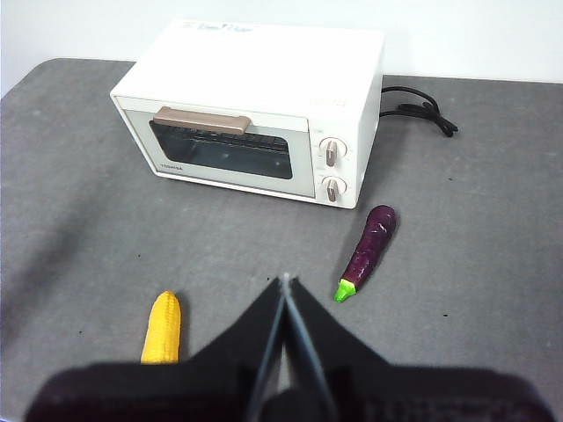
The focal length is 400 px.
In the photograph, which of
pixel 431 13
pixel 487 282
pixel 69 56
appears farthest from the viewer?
pixel 69 56

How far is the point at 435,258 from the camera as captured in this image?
0.582 metres

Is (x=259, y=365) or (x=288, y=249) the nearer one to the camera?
(x=259, y=365)

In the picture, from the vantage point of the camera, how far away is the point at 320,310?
0.336ft

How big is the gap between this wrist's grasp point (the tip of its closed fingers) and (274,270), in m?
0.468

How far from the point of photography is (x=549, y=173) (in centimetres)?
65.5

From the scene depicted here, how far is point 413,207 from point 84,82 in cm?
82.6

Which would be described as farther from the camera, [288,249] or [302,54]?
[288,249]

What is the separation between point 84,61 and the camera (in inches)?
40.52

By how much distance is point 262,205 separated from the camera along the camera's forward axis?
0.677 meters

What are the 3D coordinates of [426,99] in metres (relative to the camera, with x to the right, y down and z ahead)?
(0.276, -0.221, 0.800)

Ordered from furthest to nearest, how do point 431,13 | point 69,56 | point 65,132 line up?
point 69,56 > point 65,132 > point 431,13

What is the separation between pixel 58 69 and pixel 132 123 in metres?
0.574

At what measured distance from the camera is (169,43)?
632 millimetres

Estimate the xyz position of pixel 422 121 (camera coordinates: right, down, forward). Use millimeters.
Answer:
(257, -169, 762)

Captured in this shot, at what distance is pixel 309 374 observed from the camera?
0.286 ft

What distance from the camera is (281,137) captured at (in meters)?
0.539

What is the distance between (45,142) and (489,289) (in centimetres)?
87.1

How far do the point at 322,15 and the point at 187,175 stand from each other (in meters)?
0.420

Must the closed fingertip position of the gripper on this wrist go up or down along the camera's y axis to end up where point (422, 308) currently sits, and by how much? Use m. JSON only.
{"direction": "down", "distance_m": 0.108}

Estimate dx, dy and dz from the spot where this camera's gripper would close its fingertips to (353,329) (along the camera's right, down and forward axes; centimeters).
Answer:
(8.6, 13.4, 39.7)

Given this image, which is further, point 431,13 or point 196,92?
point 431,13

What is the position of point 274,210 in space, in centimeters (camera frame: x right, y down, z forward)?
(-2.5, 0.2, 66.8)

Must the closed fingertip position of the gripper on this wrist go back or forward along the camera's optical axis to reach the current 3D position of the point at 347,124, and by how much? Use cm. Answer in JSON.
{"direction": "forward", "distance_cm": 35.4}

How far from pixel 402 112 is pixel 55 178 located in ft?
2.230

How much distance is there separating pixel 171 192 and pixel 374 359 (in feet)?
2.223

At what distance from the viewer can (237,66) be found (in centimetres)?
57.3
